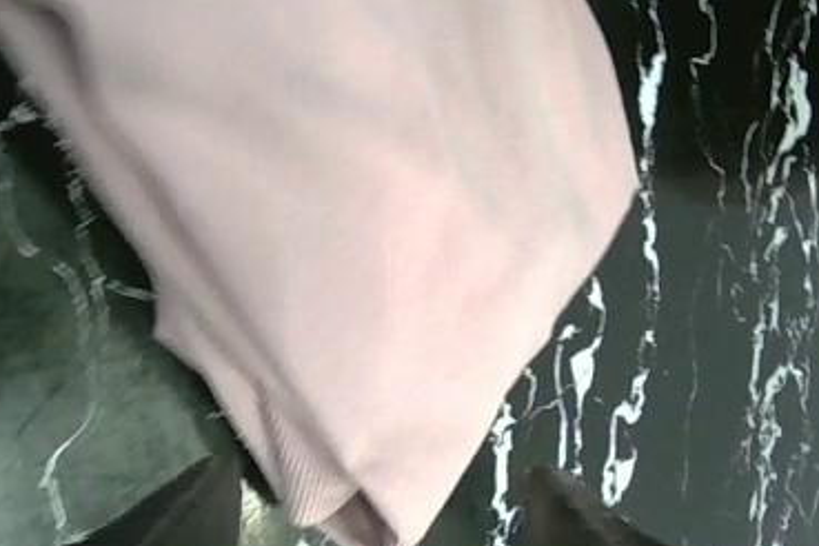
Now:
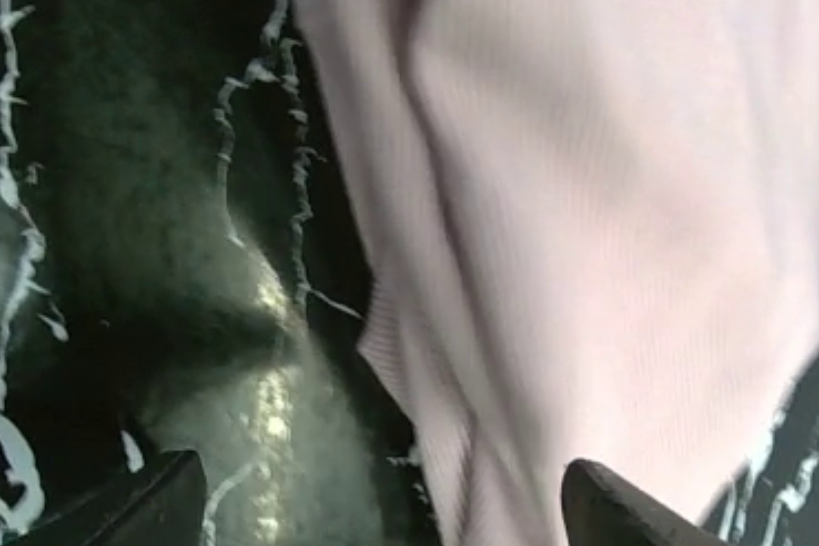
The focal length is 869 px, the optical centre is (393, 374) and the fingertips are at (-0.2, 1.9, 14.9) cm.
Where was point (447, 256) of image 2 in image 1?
[186, 259]
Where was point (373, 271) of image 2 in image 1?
[146, 268]
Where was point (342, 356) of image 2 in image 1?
[143, 337]
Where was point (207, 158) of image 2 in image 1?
out of view
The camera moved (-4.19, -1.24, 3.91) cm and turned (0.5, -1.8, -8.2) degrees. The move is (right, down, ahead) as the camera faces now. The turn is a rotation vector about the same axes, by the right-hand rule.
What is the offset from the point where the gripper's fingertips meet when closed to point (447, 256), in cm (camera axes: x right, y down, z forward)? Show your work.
In image 1: (186, 259)
Lens distortion: small
With the camera's turn undone = (186, 259) rotated by (-0.5, 1.8, 8.2) degrees = (233, 241)
Shift in x = 233 - 447 = -214 px
Pixels from centre = 233 - 393 = -160 px
Depth = (focal length * move right - pixels from centre * move ahead) / shift = (869 * (-4.19) - (-160) * 3.91) / (-214) = (-3641.11 - (-625.6)) / (-214) = -3015.51 / (-214) = 14.1 cm
Right of the camera = (x - centre x) * depth / focal length = (447 - 393) * 14.1 / 869 = 0.9 cm
Down from the camera = (y - centre y) * depth / focal length = (256 - 374) * 14.1 / 869 = -1.9 cm
Offset = (right, down, depth) - fingertips = (0.9, -1.9, 14.1) - (-0.2, 1.9, 14.9) = (1.1, -3.8, -0.8) cm
Between the fingers? no
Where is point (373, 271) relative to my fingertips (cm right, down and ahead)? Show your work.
In image 1: (146, 268)
Lens distortion: small
With the camera's turn undone = (146, 268) rotated by (-0.5, 1.8, 8.2) degrees = (192, 245)
Shift in x = 192 - 373 = -181 px
Pixels from centre = 192 - 393 = -201 px
Depth = (focal length * move right - pixels from centre * move ahead) / shift = (869 * (-4.19) - (-201) * 3.91) / (-181) = (-3641.11 - (-785.91)) / (-181) = -2855.2 / (-181) = 15.8 cm
Right of the camera = (x - centre x) * depth / focal length = (373 - 393) * 15.8 / 869 = -0.4 cm
Down from the camera = (y - centre y) * depth / focal length = (271 - 374) * 15.8 / 869 = -1.9 cm
Offset = (right, down, depth) - fingertips = (-0.4, -1.9, 15.8) - (-0.2, 1.9, 14.9) = (-0.2, -3.8, 0.9) cm
Between the fingers? no
